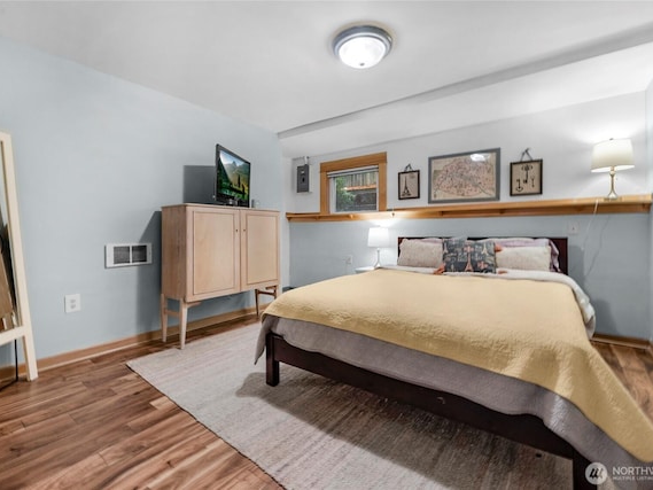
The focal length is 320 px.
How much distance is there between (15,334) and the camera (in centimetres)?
202

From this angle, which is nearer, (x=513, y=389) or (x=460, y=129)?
(x=513, y=389)

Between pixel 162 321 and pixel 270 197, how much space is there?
1.93 meters

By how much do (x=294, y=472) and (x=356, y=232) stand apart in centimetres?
331

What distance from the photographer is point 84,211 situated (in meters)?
2.45

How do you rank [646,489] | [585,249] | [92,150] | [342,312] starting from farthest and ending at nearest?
[585,249] → [92,150] → [342,312] → [646,489]

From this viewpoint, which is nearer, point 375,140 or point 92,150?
point 92,150

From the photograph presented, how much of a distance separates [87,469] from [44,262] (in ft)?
5.23

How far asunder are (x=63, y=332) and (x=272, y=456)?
77.5 inches

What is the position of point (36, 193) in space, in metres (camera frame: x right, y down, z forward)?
(-2.02, -0.36, 2.22)

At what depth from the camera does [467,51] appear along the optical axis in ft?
7.50

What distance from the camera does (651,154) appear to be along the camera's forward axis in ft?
8.56

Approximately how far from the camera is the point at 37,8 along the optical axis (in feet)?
6.06

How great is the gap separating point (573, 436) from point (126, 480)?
164cm

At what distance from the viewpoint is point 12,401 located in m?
1.84

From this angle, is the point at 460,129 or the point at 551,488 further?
the point at 460,129

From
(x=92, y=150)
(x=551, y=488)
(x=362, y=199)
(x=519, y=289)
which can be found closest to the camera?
(x=551, y=488)

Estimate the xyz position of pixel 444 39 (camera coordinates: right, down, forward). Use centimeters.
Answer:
(79, -137, 215)

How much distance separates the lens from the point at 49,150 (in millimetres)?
2279

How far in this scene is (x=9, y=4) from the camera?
70.8 inches

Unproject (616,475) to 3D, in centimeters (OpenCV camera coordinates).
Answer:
(92, 73, 102)

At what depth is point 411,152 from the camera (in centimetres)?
394

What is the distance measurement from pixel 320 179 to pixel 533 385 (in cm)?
395
